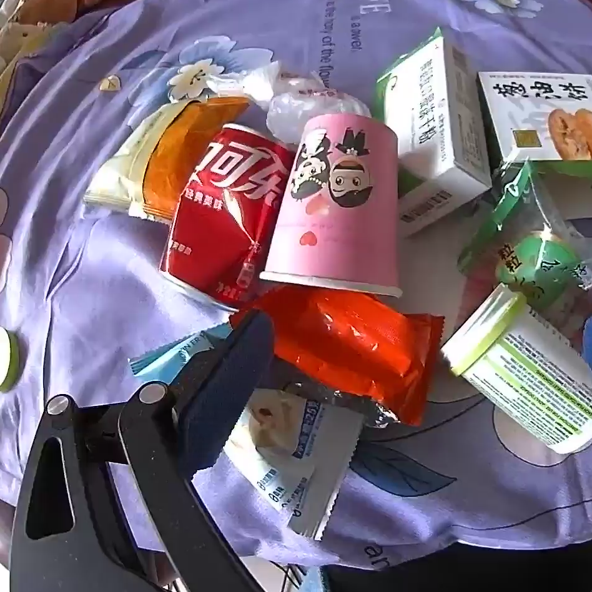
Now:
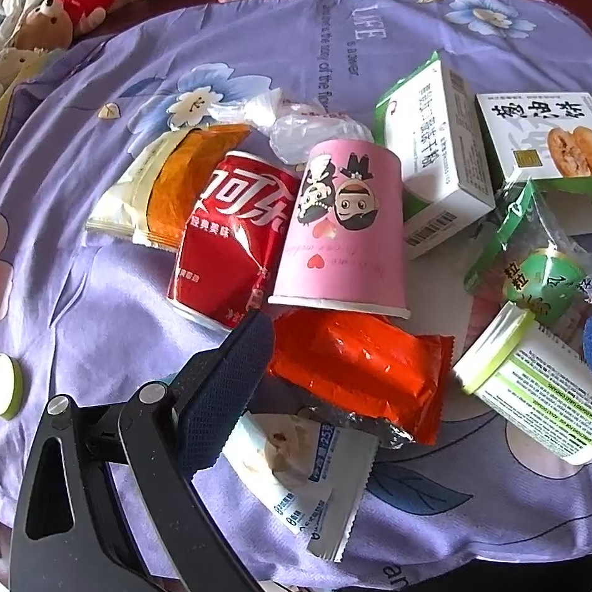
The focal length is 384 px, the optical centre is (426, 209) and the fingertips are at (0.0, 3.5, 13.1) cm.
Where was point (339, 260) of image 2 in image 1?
[332, 237]
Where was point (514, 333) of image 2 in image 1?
[504, 316]
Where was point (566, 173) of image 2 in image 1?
[565, 156]
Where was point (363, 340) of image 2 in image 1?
[351, 317]
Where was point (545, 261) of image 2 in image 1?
[540, 245]
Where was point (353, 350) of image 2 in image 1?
[342, 327]
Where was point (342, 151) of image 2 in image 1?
[338, 126]
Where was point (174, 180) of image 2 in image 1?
[171, 152]
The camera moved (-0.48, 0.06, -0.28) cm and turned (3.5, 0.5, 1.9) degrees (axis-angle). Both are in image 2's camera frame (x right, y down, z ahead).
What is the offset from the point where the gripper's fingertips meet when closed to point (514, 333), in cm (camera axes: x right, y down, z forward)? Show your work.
Match in image 1: (504, 316)
Lens distortion: small
Without the rotation = (504, 316) rotated by (-3.5, -0.5, -1.9) degrees = (506, 339)
Shift in x = 506 - 514 = -8 px, too small to triangulate
Depth ≈ 17.1 cm
Right of the camera ≈ 4.2 cm
Down from the camera ≈ 5.9 cm
Offset = (right, down, depth) - fingertips = (4.2, 5.9, 17.1) - (0.0, 3.5, 13.1) = (4.2, 2.4, 4.0) cm
Would closing now pinch that exact spot? no
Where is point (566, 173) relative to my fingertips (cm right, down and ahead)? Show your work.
Match in image 1: (565, 156)
Lens distortion: small
Without the rotation = (565, 156) rotated by (-3.5, -0.5, -1.9) degrees = (559, 175)
Shift in x = 559 - 566 = -7 px, too small to triangulate
Depth ≈ 21.8 cm
Right of the camera ≈ 8.4 cm
Down from the camera ≈ -2.1 cm
Offset = (right, down, depth) - fingertips = (8.4, -2.1, 21.8) - (0.0, 3.5, 13.1) = (8.4, -5.6, 8.7) cm
Would closing now pinch that exact spot? no
